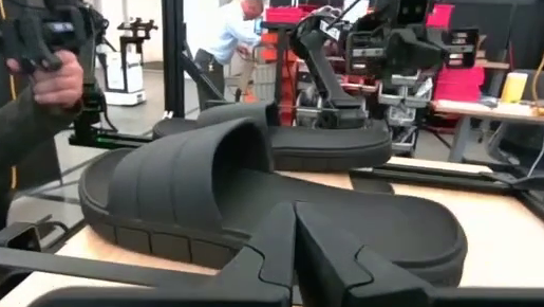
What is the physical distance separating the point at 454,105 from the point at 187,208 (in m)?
2.26

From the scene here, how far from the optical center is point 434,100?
7.065 feet

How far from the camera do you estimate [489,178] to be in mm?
732

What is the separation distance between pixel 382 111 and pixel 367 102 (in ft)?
0.39

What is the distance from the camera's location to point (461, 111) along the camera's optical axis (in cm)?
203.9

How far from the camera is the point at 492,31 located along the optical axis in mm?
3691

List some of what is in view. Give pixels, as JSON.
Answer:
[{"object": "controller", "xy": [45, 60]}]

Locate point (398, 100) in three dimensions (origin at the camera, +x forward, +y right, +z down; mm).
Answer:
(2126, 775, -327)

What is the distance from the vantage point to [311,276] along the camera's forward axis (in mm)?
81

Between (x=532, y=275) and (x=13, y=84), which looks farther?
(x=13, y=84)

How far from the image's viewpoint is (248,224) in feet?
0.63

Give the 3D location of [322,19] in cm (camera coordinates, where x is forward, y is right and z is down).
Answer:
(75.3, 11.0, -29.2)

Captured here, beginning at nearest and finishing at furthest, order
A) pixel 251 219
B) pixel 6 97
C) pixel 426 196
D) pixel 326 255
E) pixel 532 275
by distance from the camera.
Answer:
pixel 326 255 < pixel 251 219 < pixel 532 275 < pixel 426 196 < pixel 6 97

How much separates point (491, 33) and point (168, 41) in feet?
13.32

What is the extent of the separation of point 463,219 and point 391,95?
1.69 m

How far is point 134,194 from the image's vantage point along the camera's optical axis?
0.20 metres

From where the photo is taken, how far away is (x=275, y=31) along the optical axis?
2583mm

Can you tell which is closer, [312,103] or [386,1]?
[386,1]
